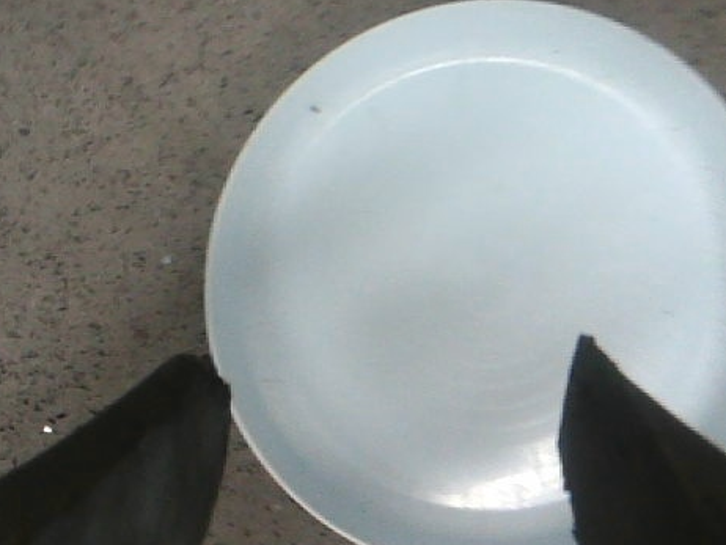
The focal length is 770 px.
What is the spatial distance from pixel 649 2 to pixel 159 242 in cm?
19.5

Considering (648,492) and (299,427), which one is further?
(299,427)

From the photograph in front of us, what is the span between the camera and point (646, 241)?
26.0 centimetres

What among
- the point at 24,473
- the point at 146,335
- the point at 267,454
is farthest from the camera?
the point at 146,335

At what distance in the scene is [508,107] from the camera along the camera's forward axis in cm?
26.6

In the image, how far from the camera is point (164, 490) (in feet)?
0.316

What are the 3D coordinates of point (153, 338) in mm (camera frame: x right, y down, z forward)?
(-70, 22, 265)

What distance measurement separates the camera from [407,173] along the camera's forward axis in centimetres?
26.5

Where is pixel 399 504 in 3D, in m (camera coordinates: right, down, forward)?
(0.012, 0.074, 0.249)

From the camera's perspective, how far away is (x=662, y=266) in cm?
25.8

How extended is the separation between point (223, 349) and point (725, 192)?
0.172 meters

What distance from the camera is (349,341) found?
10.22 inches

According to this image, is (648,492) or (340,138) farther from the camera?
(340,138)

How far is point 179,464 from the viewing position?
0.100 meters

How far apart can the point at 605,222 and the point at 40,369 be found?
0.196 meters

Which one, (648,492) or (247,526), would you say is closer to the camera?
(648,492)

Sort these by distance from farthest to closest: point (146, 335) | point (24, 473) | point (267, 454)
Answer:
point (146, 335) → point (267, 454) → point (24, 473)

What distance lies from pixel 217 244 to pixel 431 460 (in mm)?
98

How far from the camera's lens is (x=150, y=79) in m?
0.276

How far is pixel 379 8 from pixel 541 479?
0.172 metres

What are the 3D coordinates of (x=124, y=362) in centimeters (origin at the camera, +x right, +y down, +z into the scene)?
(-7.9, 3.0, 26.4)

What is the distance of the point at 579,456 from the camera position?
0.111 m

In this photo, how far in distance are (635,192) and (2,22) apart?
23.2 centimetres
